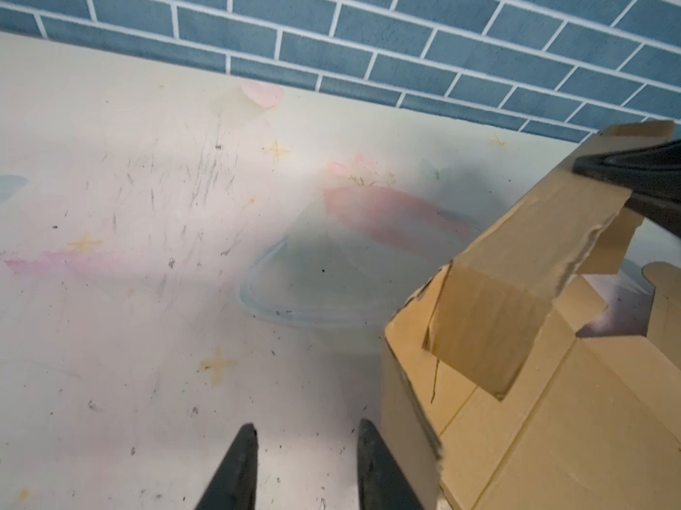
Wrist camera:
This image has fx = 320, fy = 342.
### What is the fingertip distance to the box at (526, 416)?
a) 25 cm b) 7 cm c) 14 cm d) 46 cm
a

